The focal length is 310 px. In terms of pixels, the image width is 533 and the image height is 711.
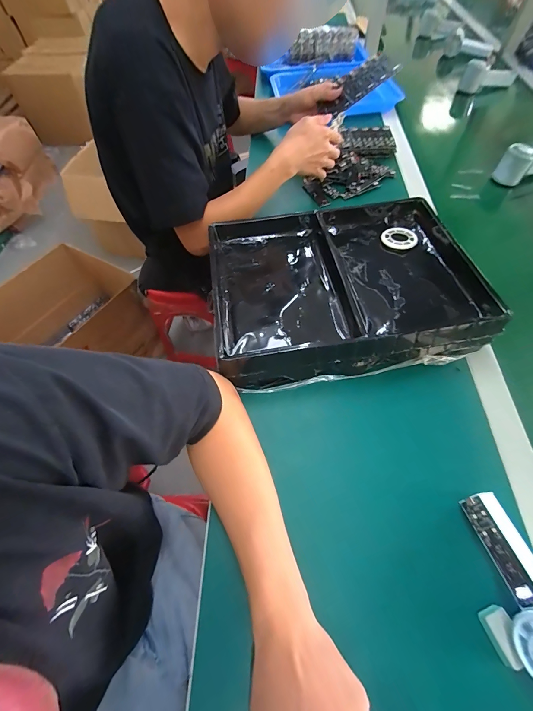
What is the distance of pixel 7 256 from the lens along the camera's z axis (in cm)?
172.6

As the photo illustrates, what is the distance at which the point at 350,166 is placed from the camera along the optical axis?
668mm

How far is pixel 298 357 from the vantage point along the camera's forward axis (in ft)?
1.274

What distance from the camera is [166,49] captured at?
42.5cm

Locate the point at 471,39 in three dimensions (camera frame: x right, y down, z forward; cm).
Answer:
(66.1, -102.0, 99.5)

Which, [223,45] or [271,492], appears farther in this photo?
[223,45]

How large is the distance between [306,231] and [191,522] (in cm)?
53.0

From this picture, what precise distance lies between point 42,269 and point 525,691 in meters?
1.520

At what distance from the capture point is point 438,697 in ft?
1.030

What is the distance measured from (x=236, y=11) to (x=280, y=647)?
812 millimetres

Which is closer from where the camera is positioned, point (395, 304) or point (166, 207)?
point (395, 304)

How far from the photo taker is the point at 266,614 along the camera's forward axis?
0.871 ft

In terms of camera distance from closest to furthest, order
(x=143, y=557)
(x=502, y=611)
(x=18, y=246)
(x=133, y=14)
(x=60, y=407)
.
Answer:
1. (x=60, y=407)
2. (x=502, y=611)
3. (x=143, y=557)
4. (x=133, y=14)
5. (x=18, y=246)

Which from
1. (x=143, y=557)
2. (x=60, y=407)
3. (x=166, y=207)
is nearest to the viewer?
(x=60, y=407)

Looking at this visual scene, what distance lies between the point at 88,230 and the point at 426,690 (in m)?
2.244

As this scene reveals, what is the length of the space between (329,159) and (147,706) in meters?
0.922

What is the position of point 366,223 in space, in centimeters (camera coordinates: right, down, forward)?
(17.6, -23.3, 54.5)

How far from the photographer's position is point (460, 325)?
381 millimetres

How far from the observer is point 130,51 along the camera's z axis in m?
0.434

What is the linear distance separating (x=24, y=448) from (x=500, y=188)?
35.99 inches

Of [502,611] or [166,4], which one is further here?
[166,4]

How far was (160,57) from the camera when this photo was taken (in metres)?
0.434

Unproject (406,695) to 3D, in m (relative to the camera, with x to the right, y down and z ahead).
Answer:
(0.146, 0.356, 0.323)
